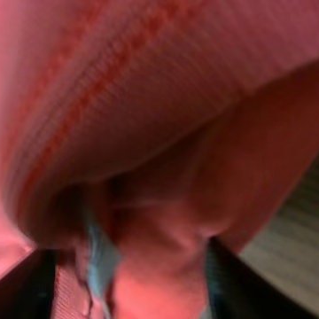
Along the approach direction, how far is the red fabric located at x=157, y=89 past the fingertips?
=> 0.9 centimetres
